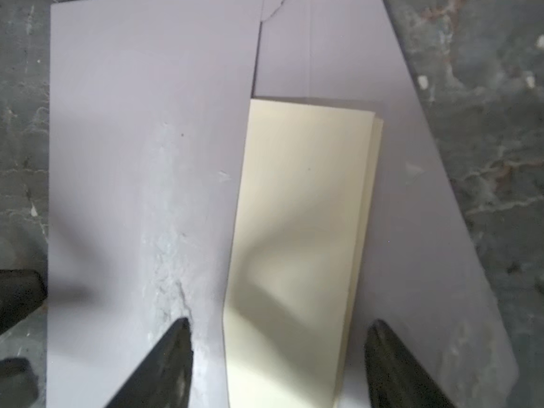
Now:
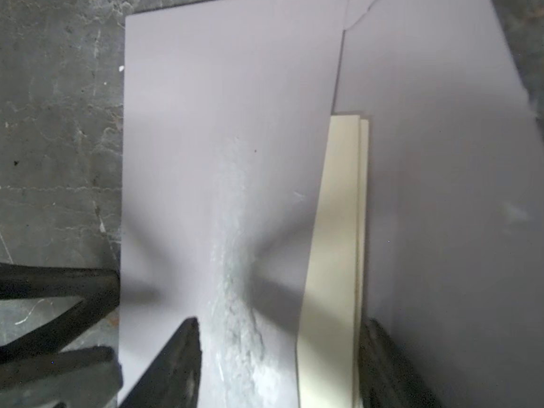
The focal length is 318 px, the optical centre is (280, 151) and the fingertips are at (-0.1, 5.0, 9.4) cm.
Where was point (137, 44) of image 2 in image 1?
[64, 30]
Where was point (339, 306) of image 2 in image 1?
[268, 274]
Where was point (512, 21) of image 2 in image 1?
[416, 18]
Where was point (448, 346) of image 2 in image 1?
[363, 302]
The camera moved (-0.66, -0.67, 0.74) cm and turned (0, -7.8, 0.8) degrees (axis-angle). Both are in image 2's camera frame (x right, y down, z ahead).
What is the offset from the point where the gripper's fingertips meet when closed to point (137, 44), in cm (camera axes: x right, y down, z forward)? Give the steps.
In image 1: (64, 30)
Lens distortion: small, but non-square pixels can throw off triangulation
Estimated depth ≈ 13.7 cm
Right of the camera ≈ -6.2 cm
Down from the camera ≈ -4.4 cm
From the fingertips = (right, down, depth) - fingertips = (-6.2, -4.4, 13.7) - (-0.1, 5.0, 9.4) = (-6.1, -9.4, 4.3) cm
Would the fingertips close on that exact spot? no
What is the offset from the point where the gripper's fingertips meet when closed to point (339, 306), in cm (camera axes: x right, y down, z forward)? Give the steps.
In image 1: (268, 274)
Lens distortion: small
Without the rotation = (268, 274) rotated by (0, 7.8, -0.8) degrees = (313, 274)
Shift in y = 274 - 306 = -32 px
Pixels from centre = 274 - 151 = 123 px
Depth = (focal length × move down - pixels from centre × move ahead) / shift = (318 × (-0.67) - 123 × 0.74) / (-32) = (-213.06 - 91.02) / (-32) = -304.08 / (-32) = 9.5 cm
Right of the camera ≈ 1.8 cm
Down from the camera ≈ 4.3 cm
From the fingertips = (right, down, depth) - fingertips = (1.8, 4.3, 9.5) - (-0.1, 5.0, 9.4) = (1.9, -0.7, 0.1) cm
Would the fingertips close on that exact spot? yes
